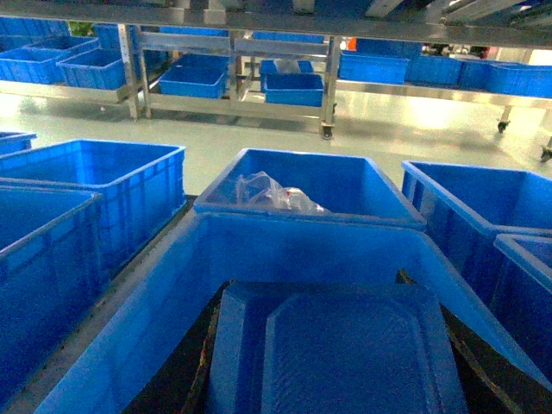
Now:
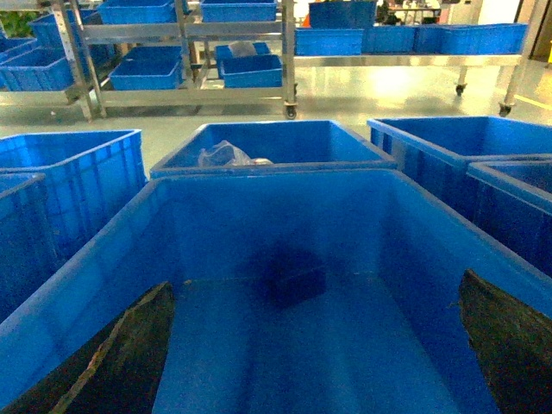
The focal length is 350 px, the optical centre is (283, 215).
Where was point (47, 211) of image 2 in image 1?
[98, 227]
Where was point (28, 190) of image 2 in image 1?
[86, 209]
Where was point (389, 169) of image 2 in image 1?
[417, 230]
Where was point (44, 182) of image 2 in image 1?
[100, 201]
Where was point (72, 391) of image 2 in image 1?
on the gripper
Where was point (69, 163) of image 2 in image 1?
[121, 182]
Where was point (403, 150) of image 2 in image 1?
[433, 202]
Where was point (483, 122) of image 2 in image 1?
[520, 177]
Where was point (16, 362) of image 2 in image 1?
[85, 398]
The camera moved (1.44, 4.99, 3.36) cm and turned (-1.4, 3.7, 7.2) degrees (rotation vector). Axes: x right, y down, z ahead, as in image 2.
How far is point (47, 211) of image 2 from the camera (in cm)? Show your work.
In image 1: (98, 227)
Lens distortion: small
With the camera's turn undone = (98, 227) rotated by (1.4, -3.7, -7.2) degrees = (71, 244)
Disparity in y = 244 - 211 = 33 px
Pixels from centre = 244 - 215 = 29 px
Depth = (focal length · move down - pixels from centre · move ahead) / disparity = (350 · 4.99 - 29 · 3.36) / 33 = (1746.5 - 97.44) / 33 = 1649.06 / 33 = 50.0 cm
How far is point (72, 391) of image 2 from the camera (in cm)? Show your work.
In image 1: it moves with the camera, so can't triangulate
Depth ≈ 6.4 cm
